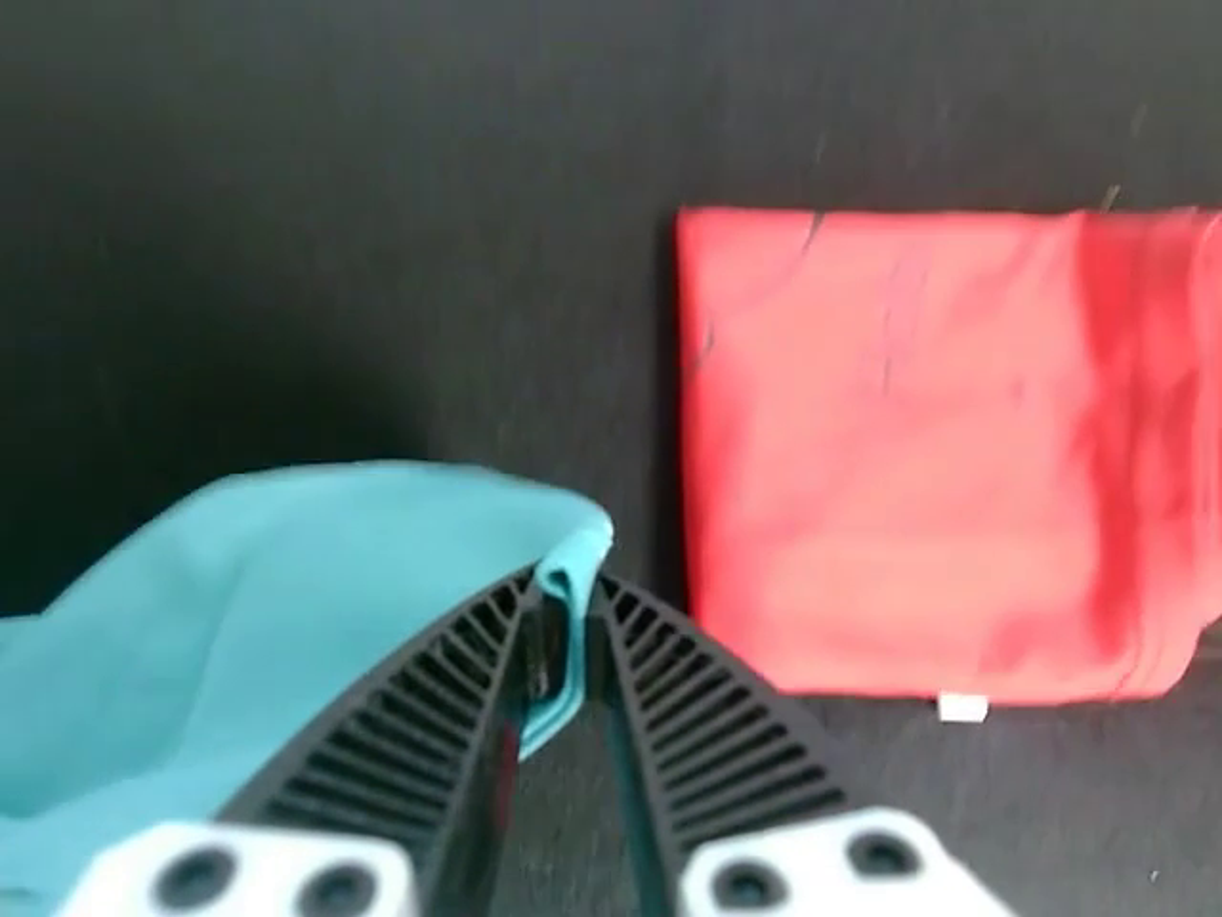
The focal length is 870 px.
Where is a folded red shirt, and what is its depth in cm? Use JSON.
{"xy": [917, 440], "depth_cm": 26.6}
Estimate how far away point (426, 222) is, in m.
0.292
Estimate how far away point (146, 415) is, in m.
0.275
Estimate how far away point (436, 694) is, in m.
0.102
